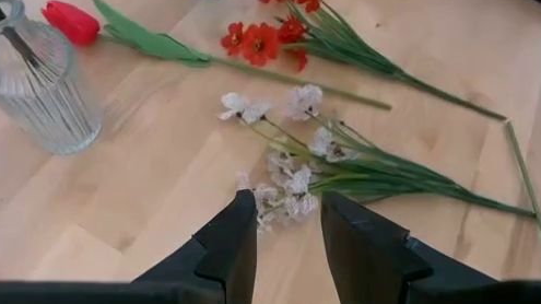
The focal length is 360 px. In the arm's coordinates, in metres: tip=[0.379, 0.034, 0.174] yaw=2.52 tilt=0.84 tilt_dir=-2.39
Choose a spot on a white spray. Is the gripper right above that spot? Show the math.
White spray: at (302, 174)
Going straight down, the gripper lands at: (221, 281)
Error right in the image ≈ 0.055 m
Error up in the image ≈ 0.075 m
Image right, in the arm's axes = (cos(yaw), sin(yaw)) = (cos(2.52), sin(2.52)) = (-0.813, 0.582)
Image up, in the arm's axes = (-sin(yaw), cos(yaw)) = (-0.582, -0.813)
Move = error right · image right + error up · image up = 0.055 · (-0.813, 0.582) + 0.075 · (-0.582, -0.813) = (-0.088, -0.029) m
New position = tip + move = (0.379, 0.034) + (-0.088, -0.029) = (0.291, 0.005) m
Distance to move = √((-0.088)² + (-0.029)²) = 0.093 m
Lined up (within 0.02 m)? 0.093 ≥ 0.02, so no
